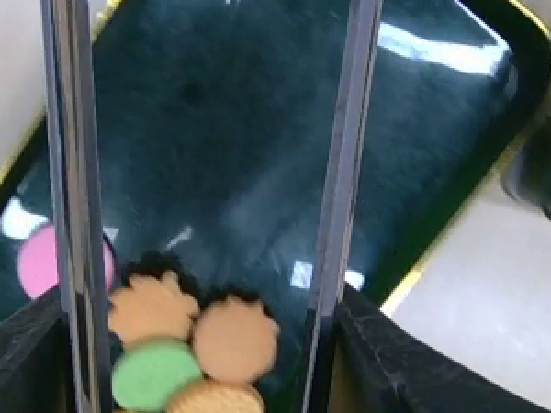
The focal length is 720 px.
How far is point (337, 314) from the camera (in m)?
0.118
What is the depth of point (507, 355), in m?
0.374
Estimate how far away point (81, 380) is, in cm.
12.5
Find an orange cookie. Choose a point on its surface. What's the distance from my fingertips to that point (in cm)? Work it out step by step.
Where the fingertips would meet: at (206, 288), depth ≈ 14.9 cm
Orange cookie: at (236, 336), depth ≈ 34.0 cm
Forward = object depth - fingertip depth = 34.0 - 14.9 = 19.1 cm
Right of the fingertips ≈ 0.6 cm
Down from the fingertips ≈ 4.4 cm
Distance = sqrt(forward^2 + right^2 + down^2) = sqrt(19.1^2 + 0.6^2 + 4.4^2) = 19.6 cm
